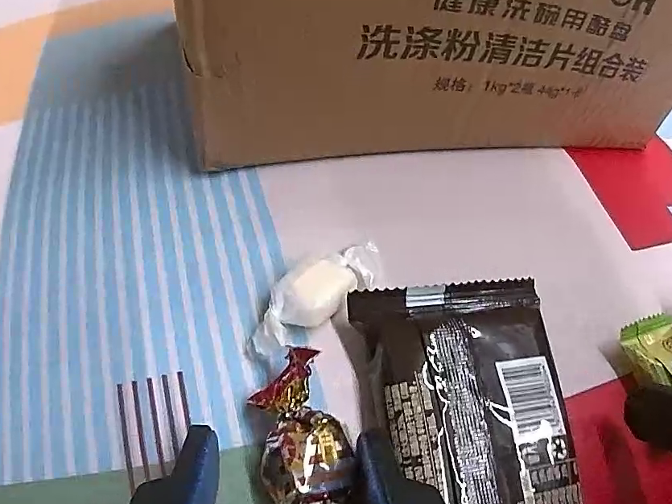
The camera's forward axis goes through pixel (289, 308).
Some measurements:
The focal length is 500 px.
Question: how far is the long dark brown bar from the camera along each axis (x right, y down, z forward)? give three numbers in m.
Answer: (0.050, 0.025, 0.121)

